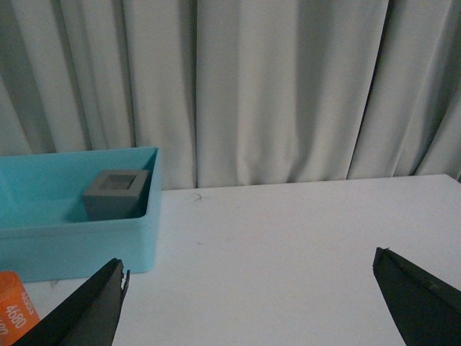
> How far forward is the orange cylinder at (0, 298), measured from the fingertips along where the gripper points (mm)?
144
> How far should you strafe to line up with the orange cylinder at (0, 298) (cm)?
22.7 to the left
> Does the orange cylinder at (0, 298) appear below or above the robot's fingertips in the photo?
below
